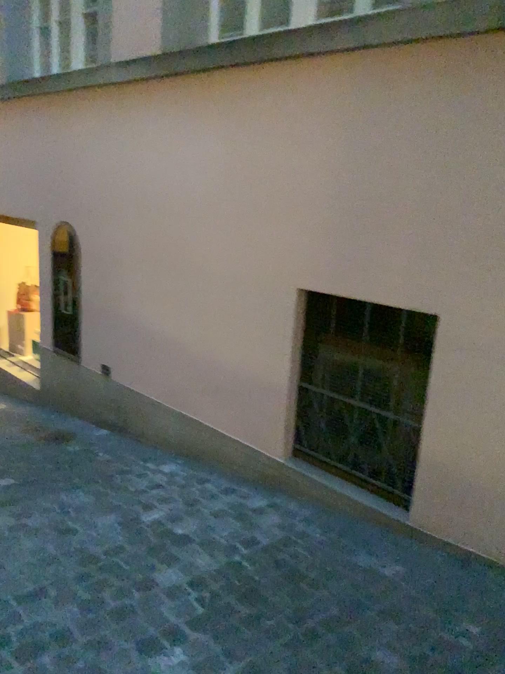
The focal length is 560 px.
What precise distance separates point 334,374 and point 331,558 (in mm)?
949

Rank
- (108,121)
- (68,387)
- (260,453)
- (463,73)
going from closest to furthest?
(463,73)
(260,453)
(108,121)
(68,387)

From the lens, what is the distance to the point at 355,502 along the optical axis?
8.90ft

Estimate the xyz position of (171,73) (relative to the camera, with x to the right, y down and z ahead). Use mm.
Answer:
(-473, -1502, 3275)

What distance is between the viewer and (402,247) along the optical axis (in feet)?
7.78

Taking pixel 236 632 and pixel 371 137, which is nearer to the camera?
pixel 236 632

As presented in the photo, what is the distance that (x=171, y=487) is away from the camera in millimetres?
3107

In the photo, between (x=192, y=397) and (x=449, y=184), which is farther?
(x=192, y=397)

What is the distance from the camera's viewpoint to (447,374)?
2.29m

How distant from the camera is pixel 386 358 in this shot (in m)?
2.66

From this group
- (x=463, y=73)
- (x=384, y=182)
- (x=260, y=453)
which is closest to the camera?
(x=463, y=73)

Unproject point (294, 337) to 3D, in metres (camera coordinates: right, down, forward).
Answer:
(0.22, 0.04, 2.88)

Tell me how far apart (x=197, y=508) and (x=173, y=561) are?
1.59ft

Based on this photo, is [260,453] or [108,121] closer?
[260,453]

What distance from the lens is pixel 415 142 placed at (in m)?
2.28

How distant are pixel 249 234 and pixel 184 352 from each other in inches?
36.6

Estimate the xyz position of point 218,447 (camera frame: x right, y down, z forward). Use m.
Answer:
(-0.20, 0.72, 3.38)

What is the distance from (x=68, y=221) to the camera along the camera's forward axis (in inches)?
169

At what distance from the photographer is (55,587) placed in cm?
221

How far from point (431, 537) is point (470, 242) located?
4.22ft

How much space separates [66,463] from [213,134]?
2.18 metres

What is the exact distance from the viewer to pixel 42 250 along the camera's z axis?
4.64 meters

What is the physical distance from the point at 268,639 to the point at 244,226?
1955mm
